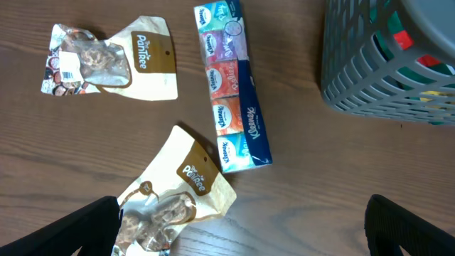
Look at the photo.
**Question:** Is the beige snack pouch seen at (x=180, y=195) to your left, gripper-wise?
**Answer:** Yes.

**Question:** What is the distance that the fingertips are from the long Kleenex tissue pack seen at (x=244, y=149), in inches? Just the number.
**Answer:** 9.0

**Question:** Moving forward 18 inches along where it's aimed, does the hand stay short of the beige snack pouch seen at (x=180, y=195)?
**Answer:** No.

